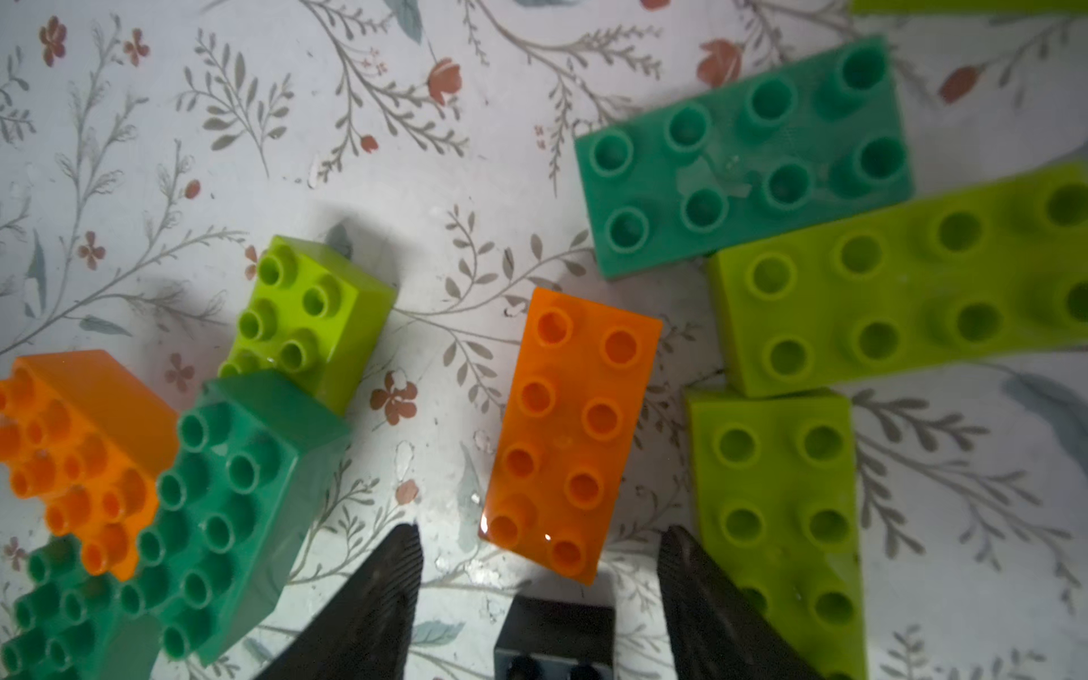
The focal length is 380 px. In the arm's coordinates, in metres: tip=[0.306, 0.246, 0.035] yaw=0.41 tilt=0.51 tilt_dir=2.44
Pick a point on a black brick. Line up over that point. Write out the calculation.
Black brick: pixel (557, 638)
Going straight down, the gripper lands at: (541, 550)
Gap right in the image ≈ 0.003 m
Gap up in the image ≈ -0.026 m
Image right, in the arm's axes = (cos(yaw), sin(yaw)) = (cos(0.41), sin(0.41)) = (0.917, 0.399)
Image up, in the arm's axes = (-sin(yaw), cos(yaw)) = (-0.399, 0.917)
Move = gap right · image right + gap up · image up = 0.003 · (0.917, 0.399) + (-0.026) · (-0.399, 0.917) = (0.013, -0.023) m
Target = tip + move = (0.306, 0.246) + (0.013, -0.023) = (0.319, 0.223) m
Distance to move = √(0.013² + (-0.023)²) = 0.026 m
Lined up before moving (within 0.02 m)? 0.026 ≥ 0.02, so no
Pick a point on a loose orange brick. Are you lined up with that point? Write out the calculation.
Loose orange brick: pixel (574, 436)
Going straight down, the gripper lands at: (541, 550)
Gap right in the image ≈ 0.008 m
Gap up in the image ≈ 0.028 m
Image right, in the arm's axes = (cos(yaw), sin(yaw)) = (cos(0.41), sin(0.41)) = (0.917, 0.399)
Image up, in the arm's axes = (-sin(yaw), cos(yaw)) = (-0.399, 0.917)
Move = gap right · image right + gap up · image up = 0.008 · (0.917, 0.399) + 0.028 · (-0.399, 0.917) = (-0.004, 0.029) m
Target = tip + move = (0.306, 0.246) + (-0.004, 0.029) = (0.302, 0.275) m
Distance to move = √((-0.004)² + 0.029²) = 0.029 m
Lined up (within 0.02 m)? 0.029 ≥ 0.02, so no
